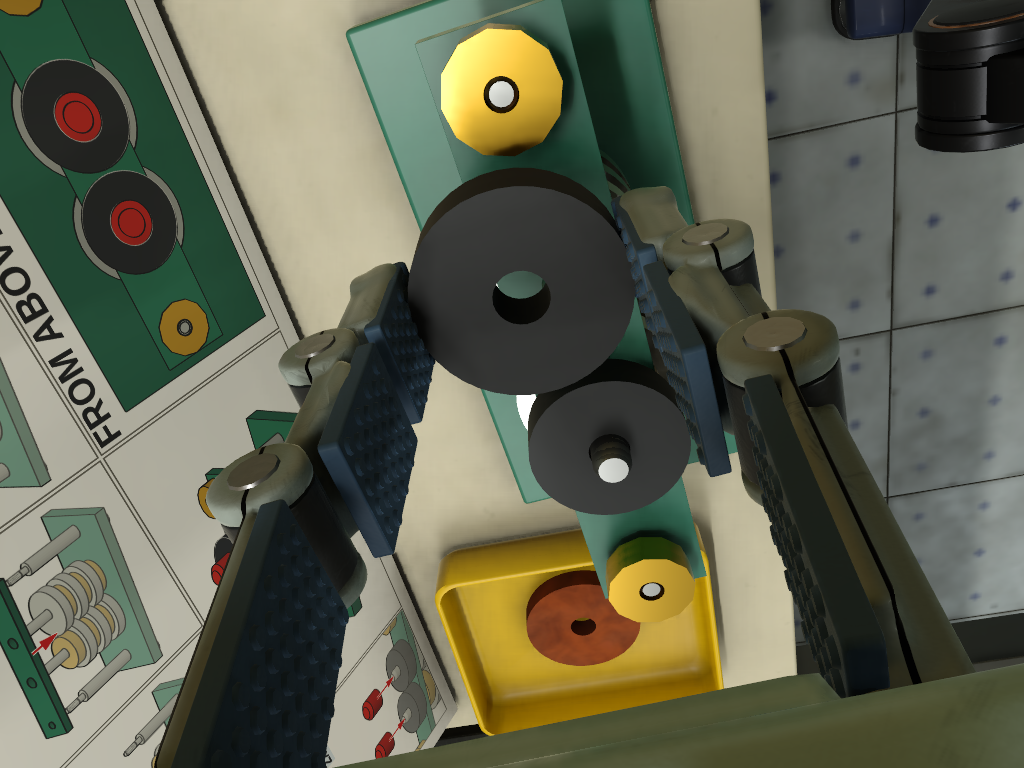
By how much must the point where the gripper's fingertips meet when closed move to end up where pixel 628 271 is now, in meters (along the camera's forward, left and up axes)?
(0.004, -0.023, 0.010)

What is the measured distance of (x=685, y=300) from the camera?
0.128m

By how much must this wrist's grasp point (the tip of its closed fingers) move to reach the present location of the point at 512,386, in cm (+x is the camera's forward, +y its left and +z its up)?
(1.9, 0.2, -1.5)

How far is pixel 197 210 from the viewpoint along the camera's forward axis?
292 millimetres

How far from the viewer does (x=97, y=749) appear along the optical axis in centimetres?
27.3

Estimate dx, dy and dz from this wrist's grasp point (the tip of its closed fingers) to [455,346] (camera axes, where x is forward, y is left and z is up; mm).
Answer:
(13, 15, -6)

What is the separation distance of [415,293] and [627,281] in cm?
4.6

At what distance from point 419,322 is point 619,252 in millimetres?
47

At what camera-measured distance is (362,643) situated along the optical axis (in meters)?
0.383

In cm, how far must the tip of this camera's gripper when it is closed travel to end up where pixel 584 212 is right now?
2.5

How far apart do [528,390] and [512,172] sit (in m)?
0.050

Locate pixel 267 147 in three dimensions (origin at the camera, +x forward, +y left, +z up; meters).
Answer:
(0.303, 0.092, 0.089)

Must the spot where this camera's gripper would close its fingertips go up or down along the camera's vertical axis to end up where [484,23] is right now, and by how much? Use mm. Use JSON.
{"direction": "up", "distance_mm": 75}

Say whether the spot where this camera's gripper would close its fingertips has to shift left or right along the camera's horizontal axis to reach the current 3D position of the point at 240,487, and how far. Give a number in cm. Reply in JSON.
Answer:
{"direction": "left", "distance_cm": 4.2}

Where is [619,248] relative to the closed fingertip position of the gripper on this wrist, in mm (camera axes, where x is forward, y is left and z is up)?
(2, -21, 15)

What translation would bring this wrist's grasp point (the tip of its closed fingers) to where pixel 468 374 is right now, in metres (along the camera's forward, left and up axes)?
(0.017, 0.012, -0.012)

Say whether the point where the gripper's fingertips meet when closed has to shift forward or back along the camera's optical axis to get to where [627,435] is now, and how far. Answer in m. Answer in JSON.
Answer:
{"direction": "forward", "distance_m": 0.075}

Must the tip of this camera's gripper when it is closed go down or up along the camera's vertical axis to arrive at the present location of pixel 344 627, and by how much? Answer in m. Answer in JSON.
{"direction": "down", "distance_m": 0.051}

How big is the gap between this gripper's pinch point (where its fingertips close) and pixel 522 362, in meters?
0.018

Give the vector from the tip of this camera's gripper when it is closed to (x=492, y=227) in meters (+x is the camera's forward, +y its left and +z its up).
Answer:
(-0.001, 0.006, 0.019)
